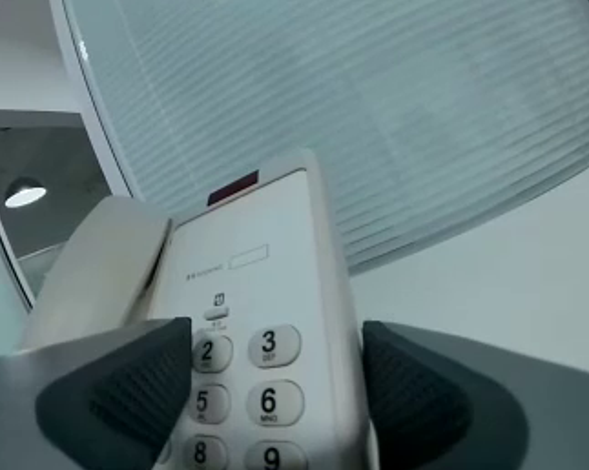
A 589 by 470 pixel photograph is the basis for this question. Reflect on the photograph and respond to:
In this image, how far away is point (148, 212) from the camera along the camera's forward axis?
0.134 metres

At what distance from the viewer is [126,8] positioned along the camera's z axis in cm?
43.5

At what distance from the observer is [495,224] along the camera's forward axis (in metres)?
0.409

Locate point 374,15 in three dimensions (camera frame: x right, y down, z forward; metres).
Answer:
(0.143, -0.366, 0.368)

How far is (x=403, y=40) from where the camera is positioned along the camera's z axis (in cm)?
37.5

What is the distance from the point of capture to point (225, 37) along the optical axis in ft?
1.402

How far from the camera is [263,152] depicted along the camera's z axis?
49.0 cm

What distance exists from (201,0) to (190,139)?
290mm

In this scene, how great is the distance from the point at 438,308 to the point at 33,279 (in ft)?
19.771

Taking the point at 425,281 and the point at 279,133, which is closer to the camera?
the point at 425,281

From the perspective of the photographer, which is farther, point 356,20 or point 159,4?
point 159,4

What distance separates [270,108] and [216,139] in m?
0.126

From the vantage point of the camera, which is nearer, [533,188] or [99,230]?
[99,230]

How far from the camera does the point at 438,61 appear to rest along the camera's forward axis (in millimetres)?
375

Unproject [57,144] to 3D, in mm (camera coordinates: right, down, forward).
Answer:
(-3302, -1148, 2918)

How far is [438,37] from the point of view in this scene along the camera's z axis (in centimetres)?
36.0

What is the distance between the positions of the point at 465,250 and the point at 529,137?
0.237m
